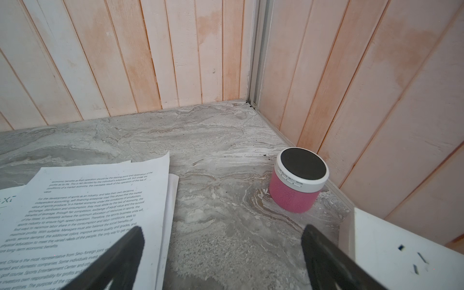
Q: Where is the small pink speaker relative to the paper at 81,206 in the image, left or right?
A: right
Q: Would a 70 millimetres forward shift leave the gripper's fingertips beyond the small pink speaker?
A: no
